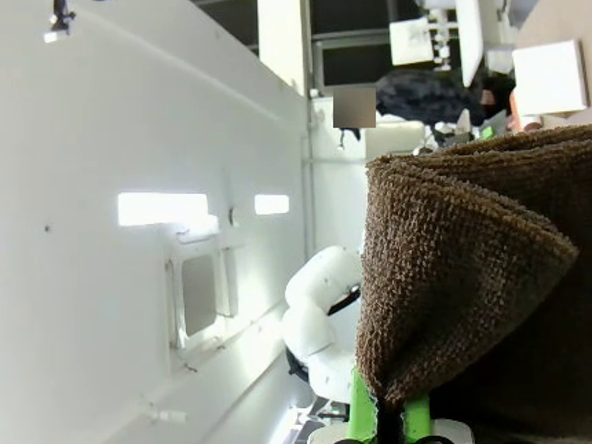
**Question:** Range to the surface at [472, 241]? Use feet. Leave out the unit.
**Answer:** 0.4

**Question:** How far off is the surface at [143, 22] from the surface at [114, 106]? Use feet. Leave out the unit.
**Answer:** 2.1

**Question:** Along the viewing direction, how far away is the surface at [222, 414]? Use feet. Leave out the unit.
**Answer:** 11.4

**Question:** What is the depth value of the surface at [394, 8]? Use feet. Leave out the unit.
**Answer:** 19.3

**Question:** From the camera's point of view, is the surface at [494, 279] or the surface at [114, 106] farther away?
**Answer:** surface at [114, 106]

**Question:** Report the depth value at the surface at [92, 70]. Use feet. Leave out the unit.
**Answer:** 7.7

